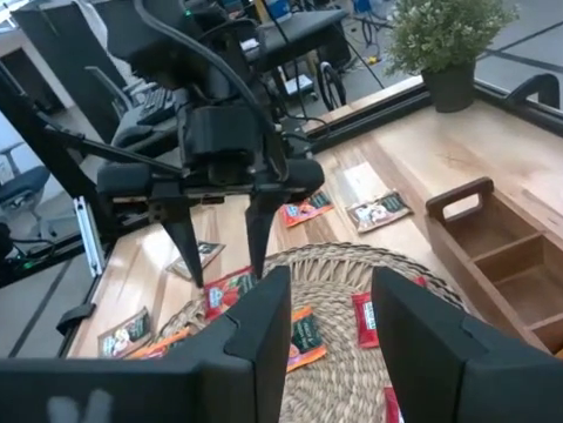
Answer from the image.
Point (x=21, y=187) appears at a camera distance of 287 centimeters.
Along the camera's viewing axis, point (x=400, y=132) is 66 centimeters out.
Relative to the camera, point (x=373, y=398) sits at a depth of 30 centimeters.
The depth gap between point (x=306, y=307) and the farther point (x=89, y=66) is 310 centimeters.
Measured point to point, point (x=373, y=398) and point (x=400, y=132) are 48 centimeters apart.
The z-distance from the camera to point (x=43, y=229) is 297 centimeters.
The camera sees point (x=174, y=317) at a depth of 49 centimeters.
